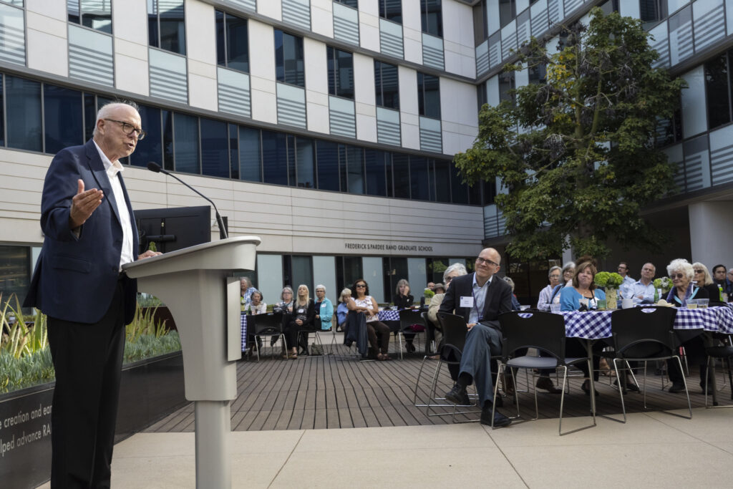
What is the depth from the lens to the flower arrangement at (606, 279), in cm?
734.4
